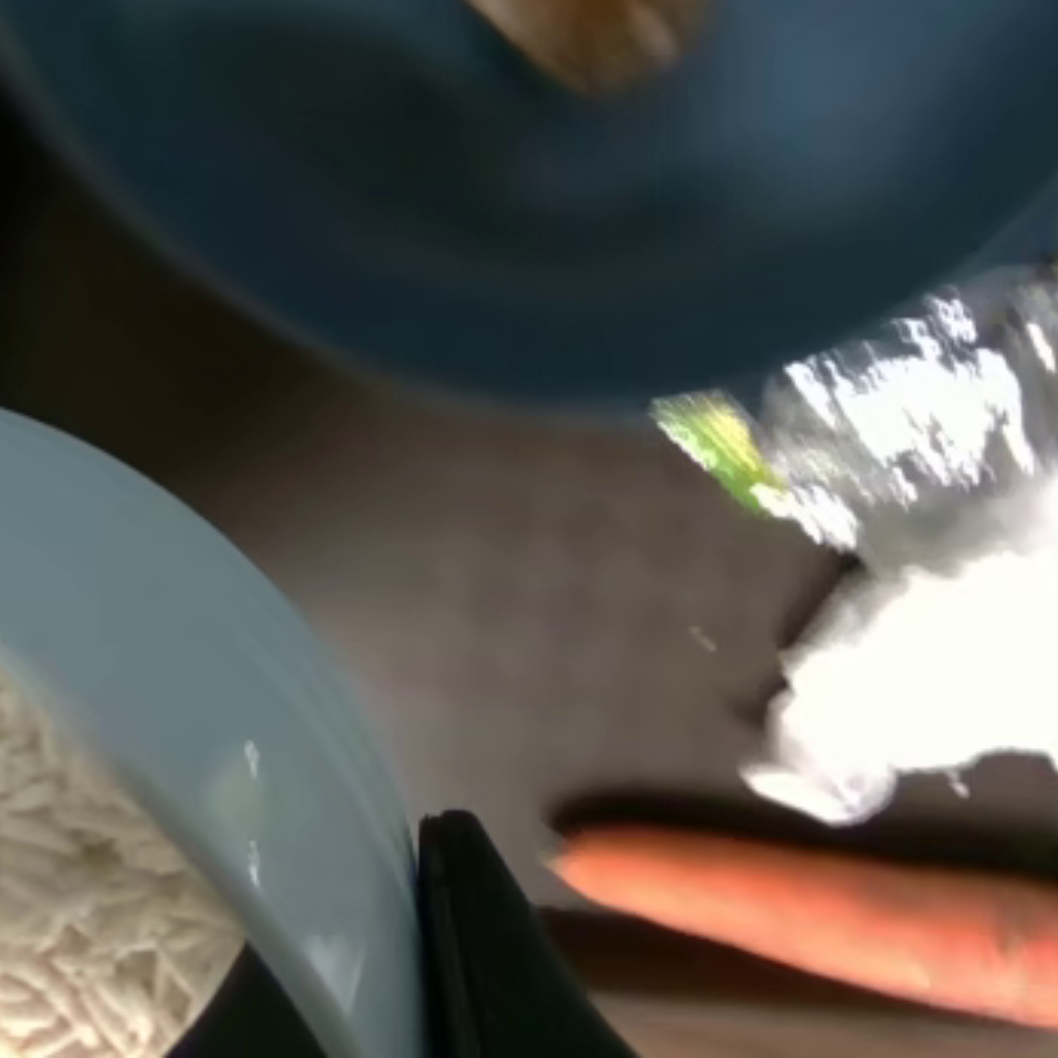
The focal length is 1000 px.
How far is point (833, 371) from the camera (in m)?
0.199
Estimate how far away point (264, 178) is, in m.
0.172
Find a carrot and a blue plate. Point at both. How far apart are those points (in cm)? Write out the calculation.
Carrot: pixel (986, 946), depth ≈ 20.5 cm
Blue plate: pixel (509, 236), depth ≈ 18.6 cm
Gap across the image ≈ 17.5 cm
Depth gap = 20.5 - 18.6 = 1.9 cm
Distance = sqrt(gap across the image^2 + depth gap^2) = sqrt(17.5^2 + 1.9^2) = 17.6 cm
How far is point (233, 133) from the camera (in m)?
0.173
